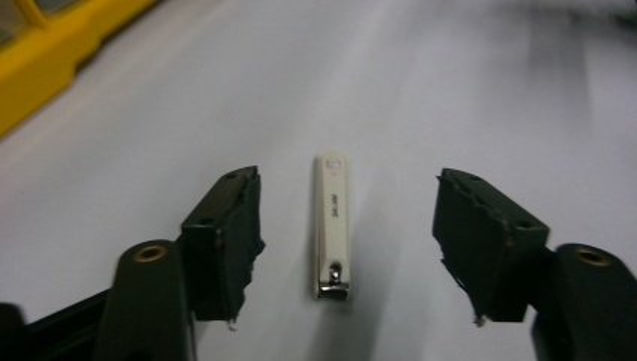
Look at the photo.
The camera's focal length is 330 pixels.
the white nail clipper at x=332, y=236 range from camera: 127 mm
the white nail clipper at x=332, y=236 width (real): 13 mm
